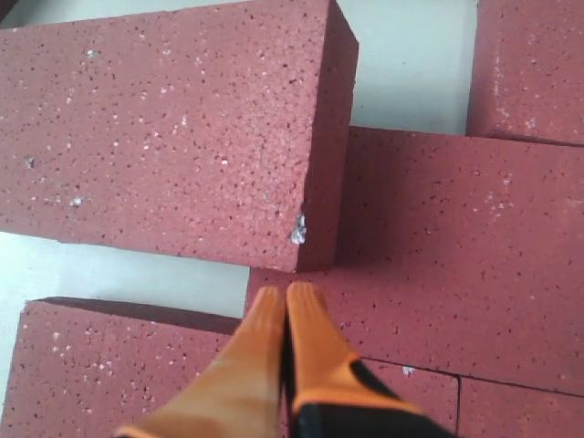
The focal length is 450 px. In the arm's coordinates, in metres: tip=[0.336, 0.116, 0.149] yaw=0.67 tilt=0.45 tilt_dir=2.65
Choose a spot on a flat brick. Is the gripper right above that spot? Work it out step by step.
Flat brick: at (455, 246)
Spot straight below the gripper: (323, 274)
Error right in the image ≈ 0.066 m
Error up in the image ≈ 0.015 m
Image right, in the arm's axes = (cos(yaw), sin(yaw)) = (cos(0.67), sin(0.67)) = (0.784, 0.621)
Image up, in the arm's axes = (-sin(yaw), cos(yaw)) = (-0.621, 0.784)
Move = error right * image right + error up * image up = 0.066 * (0.784, 0.621) + 0.015 * (-0.621, 0.784) = (0.042, 0.053) m
Target = tip + move = (0.336, 0.116) + (0.042, 0.053) = (0.378, 0.169) m
Distance to move = sqrt(0.042^2 + 0.053^2) = 0.068 m
Lined up (within 0.02 m)? 0.068 >= 0.02, so no
